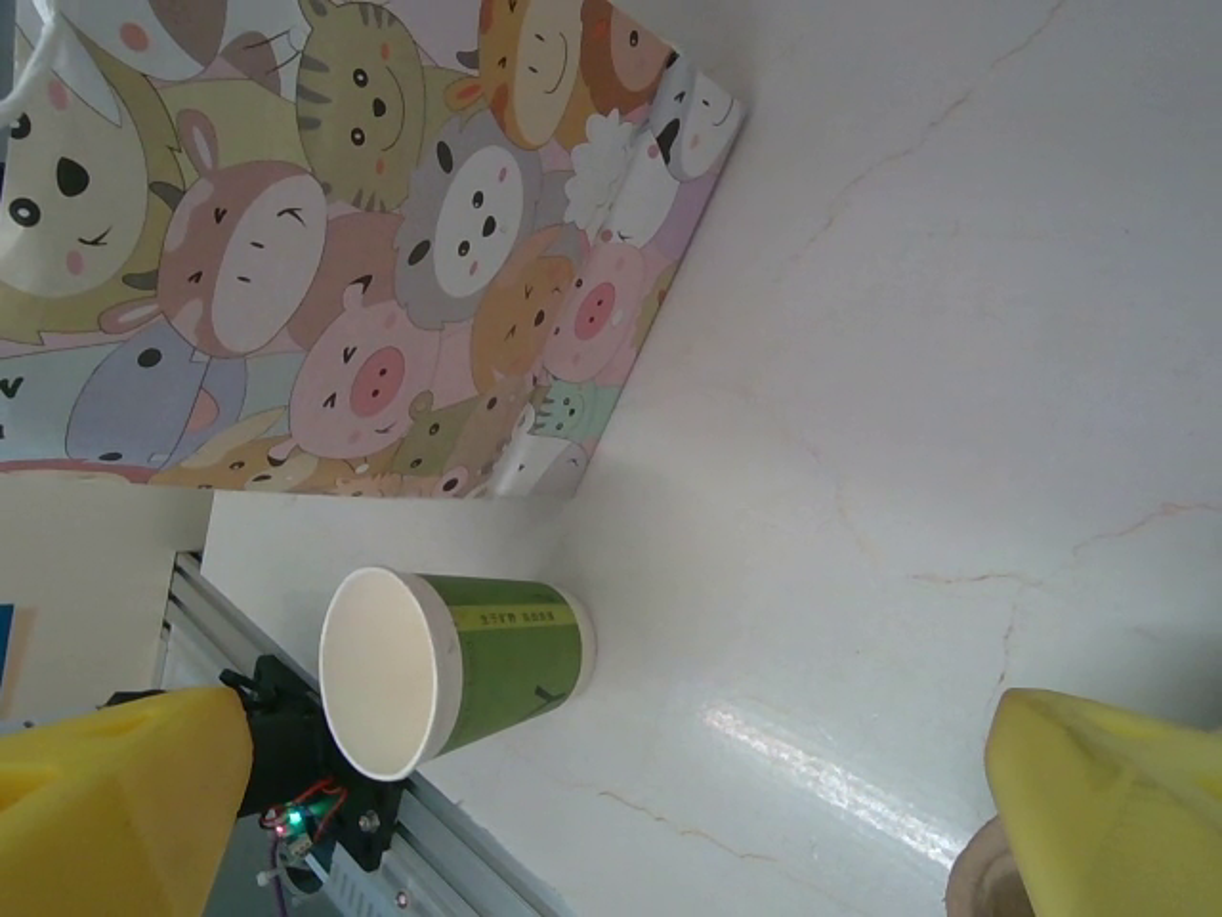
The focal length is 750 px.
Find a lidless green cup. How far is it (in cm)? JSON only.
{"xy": [434, 663], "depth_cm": 28.9}
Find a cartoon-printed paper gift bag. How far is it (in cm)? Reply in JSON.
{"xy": [354, 249], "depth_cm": 22.9}
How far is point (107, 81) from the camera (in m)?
0.166
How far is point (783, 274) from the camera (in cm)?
32.8
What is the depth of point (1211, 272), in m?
0.231
